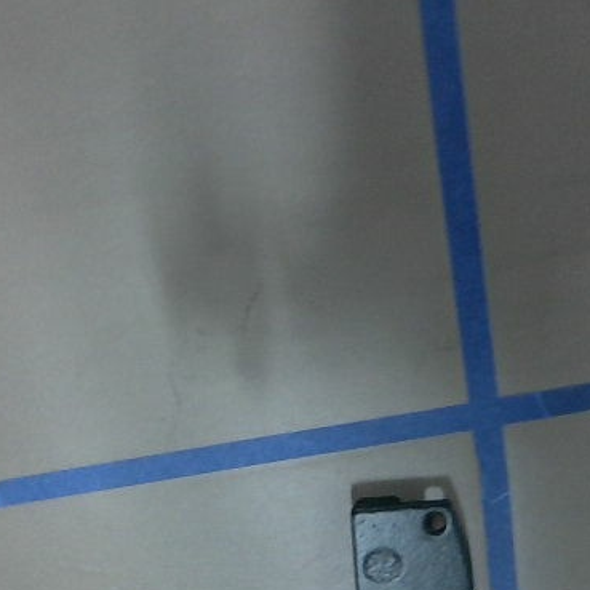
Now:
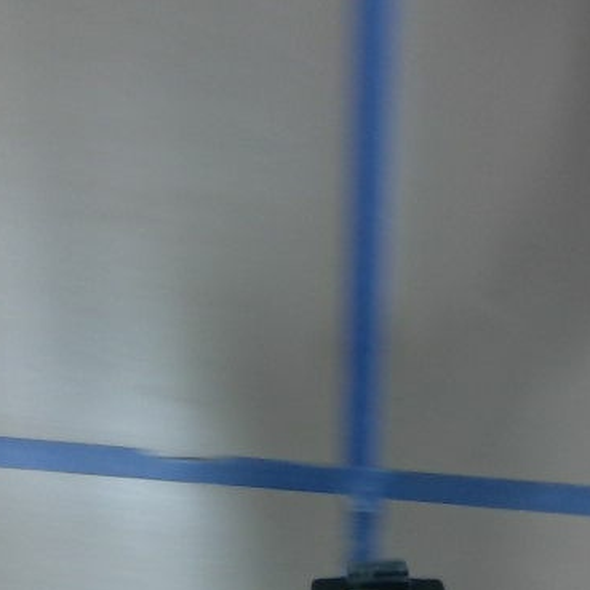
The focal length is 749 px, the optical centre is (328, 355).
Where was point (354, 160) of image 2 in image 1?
out of view
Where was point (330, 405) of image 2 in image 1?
out of view
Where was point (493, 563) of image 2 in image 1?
out of view
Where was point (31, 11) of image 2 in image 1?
out of view
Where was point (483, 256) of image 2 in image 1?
out of view
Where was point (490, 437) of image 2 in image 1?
out of view
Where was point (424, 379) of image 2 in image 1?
out of view
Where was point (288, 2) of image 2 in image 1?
out of view
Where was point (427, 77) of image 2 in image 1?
out of view
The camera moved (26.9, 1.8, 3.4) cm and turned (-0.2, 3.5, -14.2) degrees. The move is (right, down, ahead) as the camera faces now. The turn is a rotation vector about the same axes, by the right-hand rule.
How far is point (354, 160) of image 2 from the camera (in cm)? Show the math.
Same point in image 1: out of view, so can't triangulate
Depth ~ 19.5 cm
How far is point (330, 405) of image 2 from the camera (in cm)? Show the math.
Same point in image 1: out of view, so can't triangulate
Depth ~ 22.0 cm
